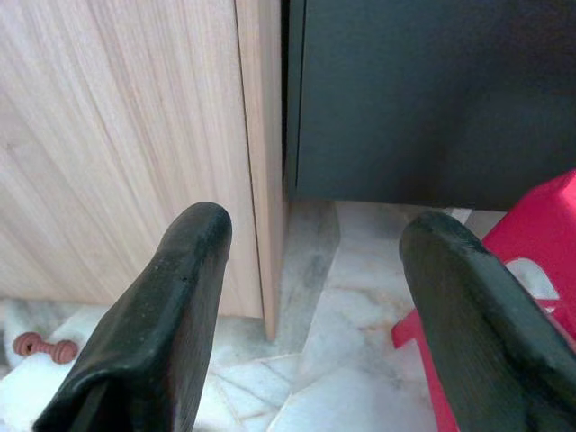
Estimate how far from the lens pixel column 233, row 31 is. (in centimetres) Just the number.
26.9
How much distance separates the camera from pixel column 94, row 282 in centimetres? Just the number.
56.8
Pixel column 301, row 333 or pixel column 325, row 226, farther from camera?
pixel column 325, row 226
How far away from the viewer does pixel column 195, row 114 sit in centimetres? Just the number.
32.4
